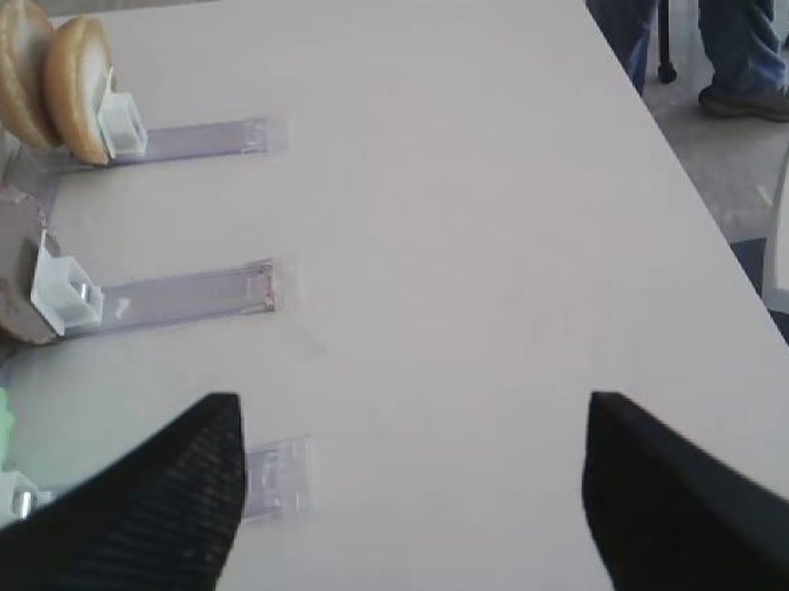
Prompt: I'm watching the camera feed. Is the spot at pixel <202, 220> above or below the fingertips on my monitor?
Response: above

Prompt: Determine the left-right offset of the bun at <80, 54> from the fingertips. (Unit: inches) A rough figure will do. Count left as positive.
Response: 8

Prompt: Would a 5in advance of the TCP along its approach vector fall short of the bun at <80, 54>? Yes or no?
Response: yes

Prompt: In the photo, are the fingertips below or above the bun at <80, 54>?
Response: below

